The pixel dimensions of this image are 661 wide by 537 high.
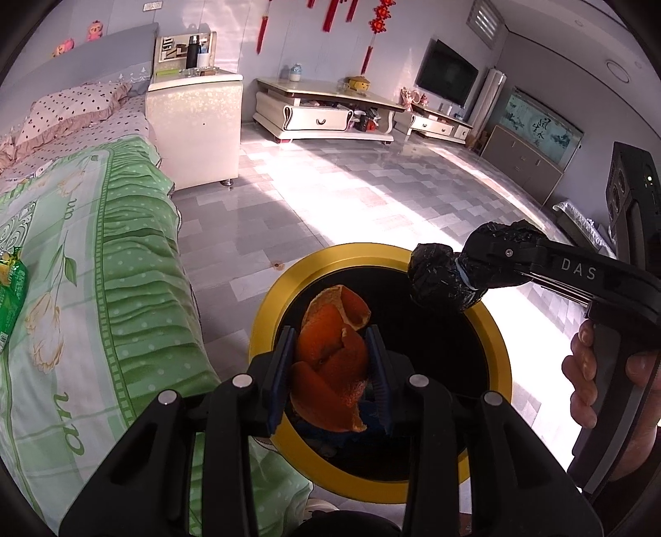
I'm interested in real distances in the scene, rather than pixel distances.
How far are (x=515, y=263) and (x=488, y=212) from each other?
223.2 cm

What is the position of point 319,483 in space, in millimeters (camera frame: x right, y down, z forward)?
(-8, 144, 124)

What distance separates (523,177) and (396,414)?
4703mm

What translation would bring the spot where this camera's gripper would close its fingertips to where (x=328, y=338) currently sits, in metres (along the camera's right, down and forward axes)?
(-0.001, -0.005, -0.024)

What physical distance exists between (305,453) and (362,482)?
4.8cm

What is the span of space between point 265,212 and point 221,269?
0.397m

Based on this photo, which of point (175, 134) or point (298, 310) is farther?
point (175, 134)

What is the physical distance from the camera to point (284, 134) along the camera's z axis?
1.691 meters

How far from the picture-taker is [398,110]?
6.831 ft

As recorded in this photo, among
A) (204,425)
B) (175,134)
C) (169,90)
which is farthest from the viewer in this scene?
(175,134)

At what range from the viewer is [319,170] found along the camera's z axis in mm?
1571

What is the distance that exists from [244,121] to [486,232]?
2.485 meters

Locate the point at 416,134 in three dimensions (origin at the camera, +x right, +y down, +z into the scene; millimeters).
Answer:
(1232, -1957, 3189)

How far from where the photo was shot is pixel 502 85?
9.482ft

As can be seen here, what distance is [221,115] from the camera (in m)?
0.922

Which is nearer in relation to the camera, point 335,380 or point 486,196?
point 335,380

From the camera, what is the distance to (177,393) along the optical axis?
2.55 inches

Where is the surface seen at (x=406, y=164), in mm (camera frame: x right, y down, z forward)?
(675, -938, 2098)

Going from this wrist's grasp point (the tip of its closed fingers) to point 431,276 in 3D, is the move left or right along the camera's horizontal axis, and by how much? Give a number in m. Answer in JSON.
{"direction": "right", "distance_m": 0.073}

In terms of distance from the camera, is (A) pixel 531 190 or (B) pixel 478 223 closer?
(B) pixel 478 223

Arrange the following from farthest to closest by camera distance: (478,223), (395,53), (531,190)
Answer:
(531,190), (395,53), (478,223)

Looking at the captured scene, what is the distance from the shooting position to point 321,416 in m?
0.090

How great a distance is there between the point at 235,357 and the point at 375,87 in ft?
10.310

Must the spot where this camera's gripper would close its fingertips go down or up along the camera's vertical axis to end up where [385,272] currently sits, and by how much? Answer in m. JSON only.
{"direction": "up", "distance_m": 0.030}

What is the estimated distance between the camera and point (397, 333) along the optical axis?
1.089 ft

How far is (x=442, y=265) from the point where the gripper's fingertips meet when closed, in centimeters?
9.6

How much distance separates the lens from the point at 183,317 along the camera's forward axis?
235 mm
